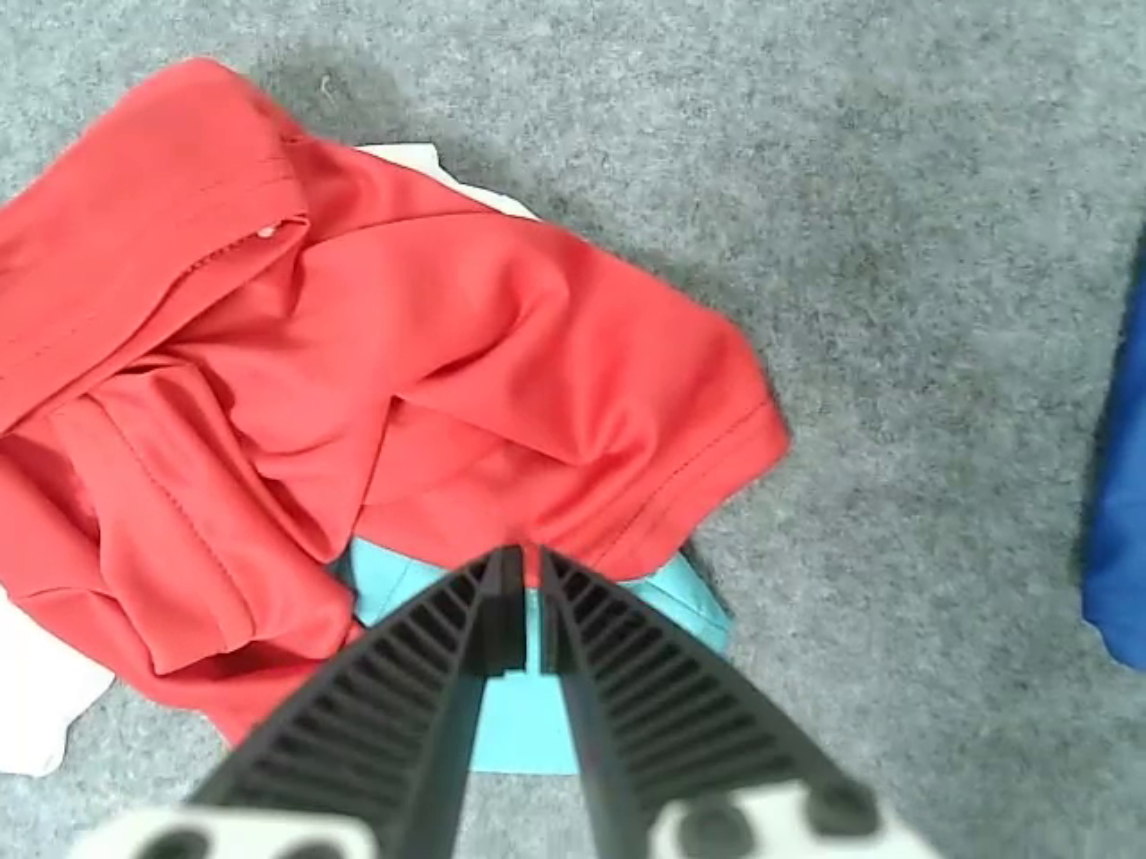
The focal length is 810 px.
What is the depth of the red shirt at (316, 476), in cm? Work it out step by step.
Actual span: about 17.1 cm
Endpoints: (199, 707), (460, 195)
Apparent span = sqrt((460 - 199)^2 + (707 - 195)^2) = 575 px
Distance = focal length * actual span / apparent span = 810 * 17.1 / 575 = 24.1 cm
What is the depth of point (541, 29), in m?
0.288
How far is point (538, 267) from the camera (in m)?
0.239
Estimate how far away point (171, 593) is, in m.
0.213
